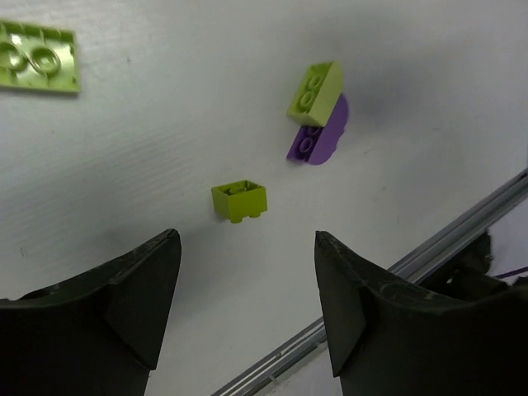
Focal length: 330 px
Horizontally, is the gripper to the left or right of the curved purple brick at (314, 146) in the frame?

Left.

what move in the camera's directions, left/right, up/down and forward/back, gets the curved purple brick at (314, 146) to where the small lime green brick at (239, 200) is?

Left: 5.9 centimeters, down: 4.4 centimeters, back: 2.9 centimeters.

